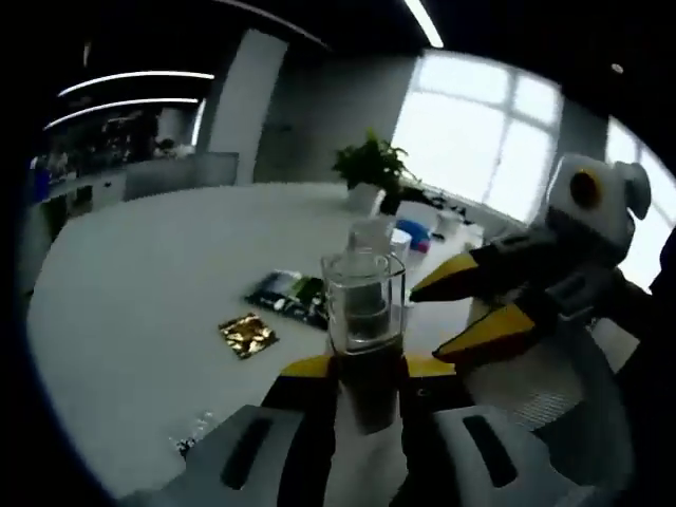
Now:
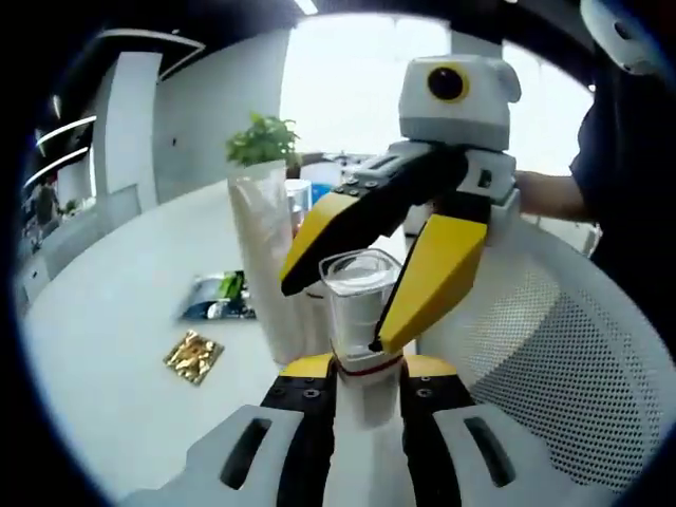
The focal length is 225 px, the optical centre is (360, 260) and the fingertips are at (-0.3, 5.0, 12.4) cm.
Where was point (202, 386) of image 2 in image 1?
[247, 361]
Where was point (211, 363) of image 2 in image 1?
[263, 347]
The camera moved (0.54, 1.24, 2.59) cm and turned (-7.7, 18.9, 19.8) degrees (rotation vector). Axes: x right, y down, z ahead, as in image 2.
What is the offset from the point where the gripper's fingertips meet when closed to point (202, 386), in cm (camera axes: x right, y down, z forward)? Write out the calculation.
Same point in image 1: (247, 361)
Lens distortion: too large to triangulate
Estimated depth ≈ 15.7 cm
Right of the camera ≈ -16.0 cm
Down from the camera ≈ 12.7 cm
Offset = (right, down, depth) - fingertips = (-16.0, 12.7, 15.7) - (-0.3, 5.0, 12.4) = (-15.7, 7.7, 3.3) cm
Between the fingers? no
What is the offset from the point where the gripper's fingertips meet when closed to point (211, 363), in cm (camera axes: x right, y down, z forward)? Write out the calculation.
Same point in image 1: (263, 347)
Lens distortion: too large to triangulate
Estimated depth ≈ 18.3 cm
Right of the camera ≈ -16.0 cm
Down from the camera ≈ 11.2 cm
Offset = (right, down, depth) - fingertips = (-16.0, 11.2, 18.3) - (-0.3, 5.0, 12.4) = (-15.7, 6.2, 5.9) cm
Between the fingers? no
